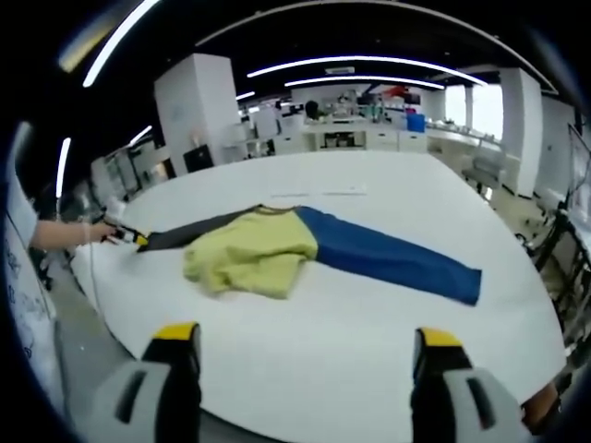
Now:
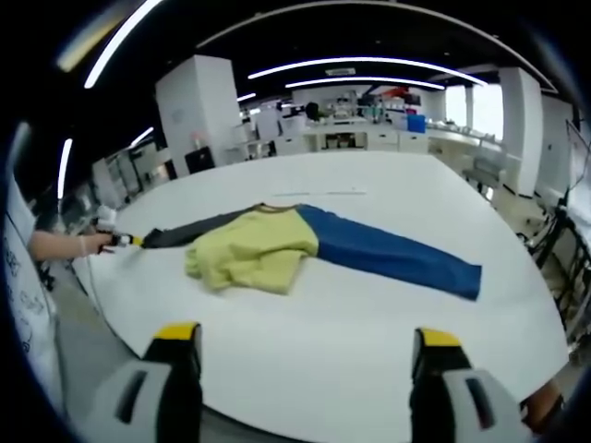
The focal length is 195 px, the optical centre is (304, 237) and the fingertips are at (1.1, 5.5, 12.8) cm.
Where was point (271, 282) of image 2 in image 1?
[270, 286]
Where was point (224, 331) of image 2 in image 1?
[223, 335]
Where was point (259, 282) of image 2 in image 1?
[258, 286]
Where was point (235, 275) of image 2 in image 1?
[234, 279]
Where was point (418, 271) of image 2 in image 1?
[418, 276]
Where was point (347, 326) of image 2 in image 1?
[346, 331]
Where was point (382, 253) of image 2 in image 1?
[381, 257]
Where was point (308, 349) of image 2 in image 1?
[308, 354]
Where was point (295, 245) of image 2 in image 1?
[294, 248]
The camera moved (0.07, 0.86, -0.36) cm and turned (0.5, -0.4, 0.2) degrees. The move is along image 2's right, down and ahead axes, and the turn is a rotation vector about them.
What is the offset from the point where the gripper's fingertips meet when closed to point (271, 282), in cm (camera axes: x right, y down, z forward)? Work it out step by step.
Same point in image 1: (270, 286)
Lens distortion: small
With the camera's turn undone = (270, 286) rotated by (-0.5, 0.4, -0.2) degrees = (272, 288)
Parallax in y = 288 - 282 = 6 px, too small to triangulate
Depth ~ 31.3 cm
Right of the camera ~ -5.3 cm
Down from the camera ~ 7.5 cm
From the fingertips = (right, down, depth) - fingertips = (-5.3, 7.5, 31.3) - (1.1, 5.5, 12.8) = (-6.4, 2.0, 18.5) cm
Between the fingers? no
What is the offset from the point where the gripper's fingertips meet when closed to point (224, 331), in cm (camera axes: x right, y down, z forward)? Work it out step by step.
Same point in image 1: (223, 335)
Lens distortion: too large to triangulate
Depth ~ 25.0 cm
Right of the camera ~ -11.9 cm
Down from the camera ~ 14.2 cm
From the fingertips = (right, down, depth) - fingertips = (-11.9, 14.2, 25.0) - (1.1, 5.5, 12.8) = (-13.0, 8.7, 12.2) cm
Between the fingers? no
